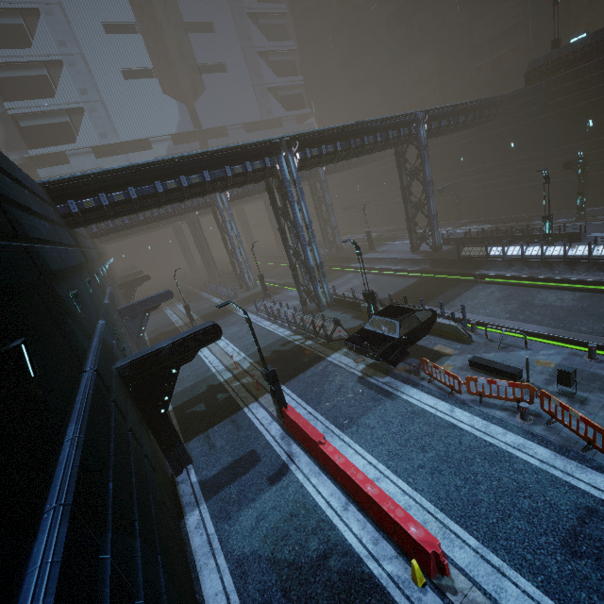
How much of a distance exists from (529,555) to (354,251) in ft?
116

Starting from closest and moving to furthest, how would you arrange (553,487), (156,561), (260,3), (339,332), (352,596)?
(156,561)
(352,596)
(553,487)
(339,332)
(260,3)

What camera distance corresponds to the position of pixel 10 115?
41.5 metres

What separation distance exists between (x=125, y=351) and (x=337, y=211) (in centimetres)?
5055

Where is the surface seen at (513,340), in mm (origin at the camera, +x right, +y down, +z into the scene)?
(9394, 1695, 13391)

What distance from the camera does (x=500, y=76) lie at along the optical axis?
4109 centimetres

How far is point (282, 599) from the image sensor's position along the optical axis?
6980mm

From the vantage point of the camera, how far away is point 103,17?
146ft

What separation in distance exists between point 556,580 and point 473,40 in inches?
2325

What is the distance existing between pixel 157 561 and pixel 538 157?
40547 mm

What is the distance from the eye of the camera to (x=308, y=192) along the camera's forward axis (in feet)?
209

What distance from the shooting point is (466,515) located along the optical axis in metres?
7.52

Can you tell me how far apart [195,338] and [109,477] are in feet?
20.6

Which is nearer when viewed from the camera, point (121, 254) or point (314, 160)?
point (314, 160)

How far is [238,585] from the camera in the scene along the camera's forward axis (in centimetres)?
750

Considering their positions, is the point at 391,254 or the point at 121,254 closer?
the point at 391,254

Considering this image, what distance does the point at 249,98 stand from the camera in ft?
187

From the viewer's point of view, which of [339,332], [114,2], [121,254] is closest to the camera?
[339,332]

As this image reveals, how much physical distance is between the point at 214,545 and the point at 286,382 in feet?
24.6

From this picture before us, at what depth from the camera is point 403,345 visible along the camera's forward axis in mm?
12727

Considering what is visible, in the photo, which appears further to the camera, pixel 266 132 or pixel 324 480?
pixel 266 132

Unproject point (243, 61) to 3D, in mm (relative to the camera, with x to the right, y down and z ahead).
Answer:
(-10654, -44090, 55438)

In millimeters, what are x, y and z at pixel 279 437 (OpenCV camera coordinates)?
(-871, 5322, 11867)
